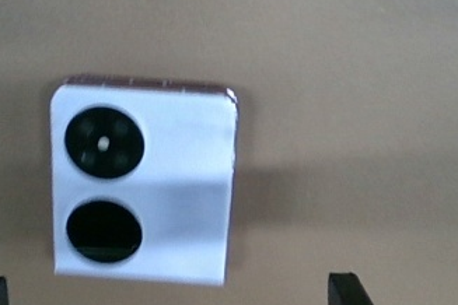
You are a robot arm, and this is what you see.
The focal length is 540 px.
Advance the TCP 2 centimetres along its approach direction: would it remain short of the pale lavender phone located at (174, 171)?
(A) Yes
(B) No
(A) Yes
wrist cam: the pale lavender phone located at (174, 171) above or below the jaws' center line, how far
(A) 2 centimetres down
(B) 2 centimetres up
(B) 2 centimetres up
